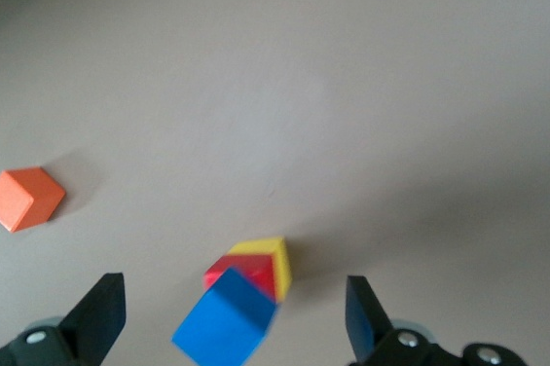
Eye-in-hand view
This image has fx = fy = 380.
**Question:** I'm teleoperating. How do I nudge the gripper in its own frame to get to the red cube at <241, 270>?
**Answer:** Left: 6 mm, down: 53 mm, forward: 132 mm.

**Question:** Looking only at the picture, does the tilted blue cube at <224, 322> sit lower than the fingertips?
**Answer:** Yes.

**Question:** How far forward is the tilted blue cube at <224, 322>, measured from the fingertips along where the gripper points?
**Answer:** Roughly 68 mm.

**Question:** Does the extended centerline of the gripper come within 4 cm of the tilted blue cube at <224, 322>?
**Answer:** no

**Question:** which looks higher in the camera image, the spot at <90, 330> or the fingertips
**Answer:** The fingertips.

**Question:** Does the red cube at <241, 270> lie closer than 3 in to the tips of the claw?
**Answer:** no

